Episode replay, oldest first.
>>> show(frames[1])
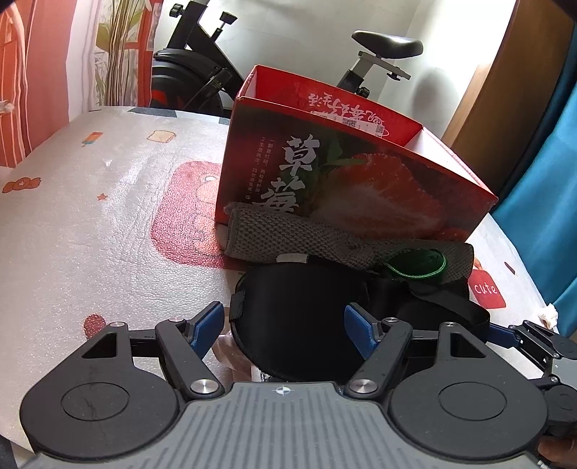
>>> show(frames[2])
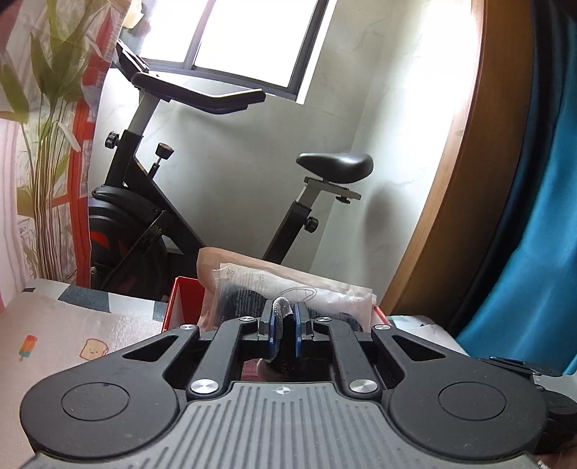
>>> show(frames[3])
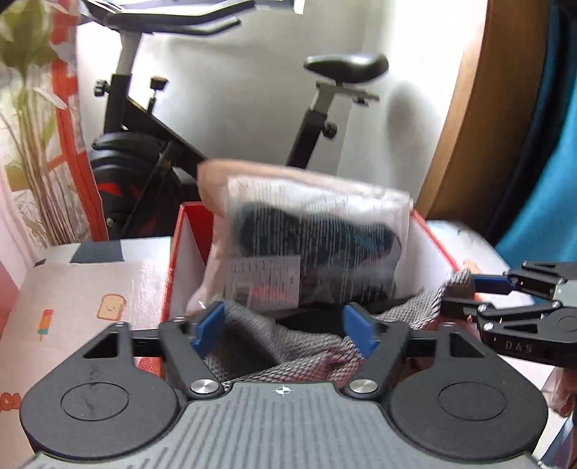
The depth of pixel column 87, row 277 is 13.0 in.
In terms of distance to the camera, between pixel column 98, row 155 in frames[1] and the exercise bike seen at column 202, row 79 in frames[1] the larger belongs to the exercise bike seen at column 202, row 79 in frames[1].
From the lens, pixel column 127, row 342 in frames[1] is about 3.0 in away.
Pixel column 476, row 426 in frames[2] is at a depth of 1.4 in.
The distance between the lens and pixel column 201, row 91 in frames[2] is 34.6 in.
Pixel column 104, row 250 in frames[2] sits 28.9 in from the camera.
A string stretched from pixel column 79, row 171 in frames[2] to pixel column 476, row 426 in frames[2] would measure 28.5 in.
